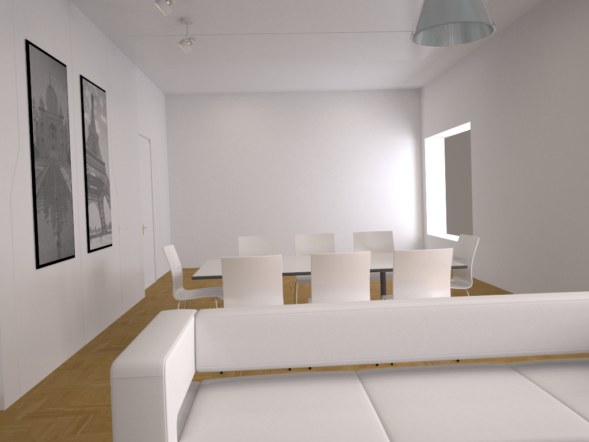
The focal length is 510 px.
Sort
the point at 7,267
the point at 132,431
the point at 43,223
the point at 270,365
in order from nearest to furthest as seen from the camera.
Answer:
the point at 132,431 → the point at 270,365 → the point at 7,267 → the point at 43,223

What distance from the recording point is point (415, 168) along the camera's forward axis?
10.5 m

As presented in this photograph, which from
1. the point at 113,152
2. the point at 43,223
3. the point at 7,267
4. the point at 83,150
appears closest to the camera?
the point at 7,267

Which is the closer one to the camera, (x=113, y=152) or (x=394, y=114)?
(x=113, y=152)

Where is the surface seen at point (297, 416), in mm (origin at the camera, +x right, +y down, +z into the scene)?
(10, 798, 1970)

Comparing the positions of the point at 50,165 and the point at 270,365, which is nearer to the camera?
the point at 270,365

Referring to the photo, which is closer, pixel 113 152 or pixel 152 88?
pixel 113 152

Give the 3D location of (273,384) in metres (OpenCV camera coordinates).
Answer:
(-0.10, 0.79, 2.32)

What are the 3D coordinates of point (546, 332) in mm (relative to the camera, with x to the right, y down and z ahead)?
(1174, 572, 2378)

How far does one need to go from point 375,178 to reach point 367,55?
3.69 metres

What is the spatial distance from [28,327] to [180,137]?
6.85 meters

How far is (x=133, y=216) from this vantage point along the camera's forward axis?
6.88 m

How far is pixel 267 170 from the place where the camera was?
34.0 ft

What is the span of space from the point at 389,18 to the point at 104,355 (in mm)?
4553

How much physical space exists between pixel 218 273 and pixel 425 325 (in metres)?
2.51

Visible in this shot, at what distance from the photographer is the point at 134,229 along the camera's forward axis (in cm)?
694

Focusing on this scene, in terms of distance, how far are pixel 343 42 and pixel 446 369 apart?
5021 mm

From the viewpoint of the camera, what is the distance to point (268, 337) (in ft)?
7.61

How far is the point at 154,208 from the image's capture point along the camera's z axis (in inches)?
351

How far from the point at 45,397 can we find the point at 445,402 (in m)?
2.92

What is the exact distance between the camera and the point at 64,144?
4.57 m

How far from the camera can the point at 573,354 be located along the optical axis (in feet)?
13.8

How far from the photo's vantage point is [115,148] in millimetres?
6198
